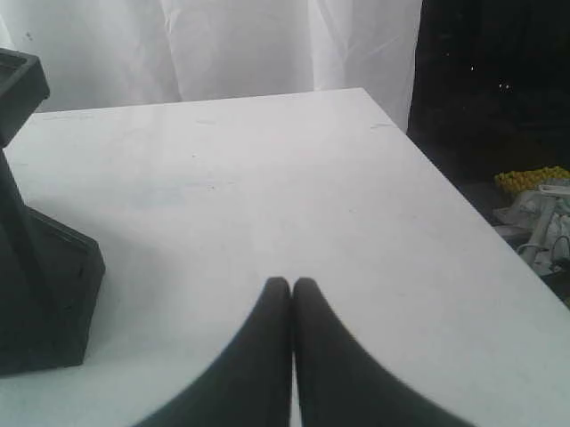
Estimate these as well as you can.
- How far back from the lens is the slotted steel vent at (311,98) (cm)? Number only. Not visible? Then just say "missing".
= missing
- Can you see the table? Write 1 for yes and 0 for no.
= 1
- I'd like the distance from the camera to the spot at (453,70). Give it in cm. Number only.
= 161
